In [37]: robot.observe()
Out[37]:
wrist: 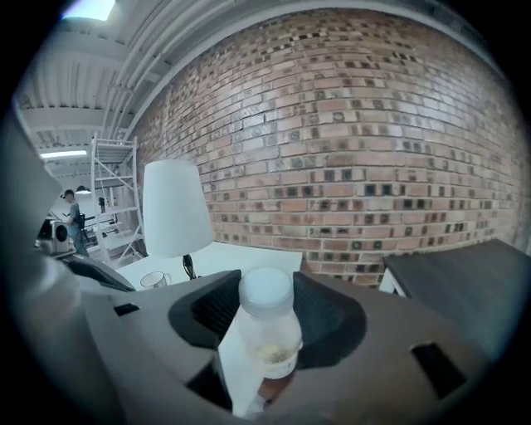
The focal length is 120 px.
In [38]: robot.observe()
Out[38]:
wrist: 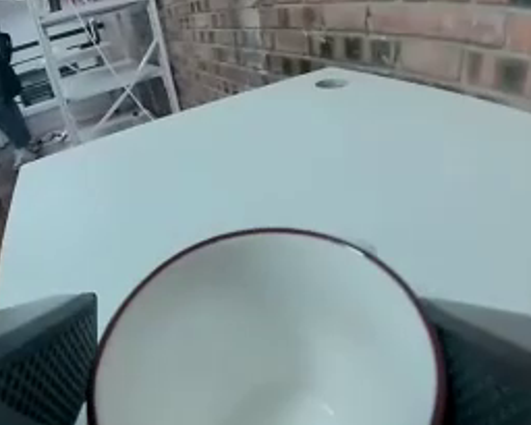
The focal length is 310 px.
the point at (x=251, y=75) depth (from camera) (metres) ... 0.898
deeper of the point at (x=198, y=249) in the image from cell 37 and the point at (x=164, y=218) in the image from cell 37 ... point at (x=198, y=249) in the image from cell 37
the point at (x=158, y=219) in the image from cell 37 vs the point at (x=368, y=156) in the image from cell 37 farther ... point at (x=368, y=156) in the image from cell 37
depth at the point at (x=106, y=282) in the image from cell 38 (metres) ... 0.213
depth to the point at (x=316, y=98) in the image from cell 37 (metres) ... 0.413
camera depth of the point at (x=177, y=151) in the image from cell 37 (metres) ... 0.792
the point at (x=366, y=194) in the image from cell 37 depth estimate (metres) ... 0.425
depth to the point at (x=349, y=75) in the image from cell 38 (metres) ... 0.535
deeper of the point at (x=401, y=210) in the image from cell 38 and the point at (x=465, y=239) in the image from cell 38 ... point at (x=401, y=210) in the image from cell 38
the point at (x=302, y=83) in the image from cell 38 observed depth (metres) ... 0.529
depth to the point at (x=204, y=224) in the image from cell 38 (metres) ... 0.256
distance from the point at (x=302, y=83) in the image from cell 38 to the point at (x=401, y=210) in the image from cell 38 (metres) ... 0.368
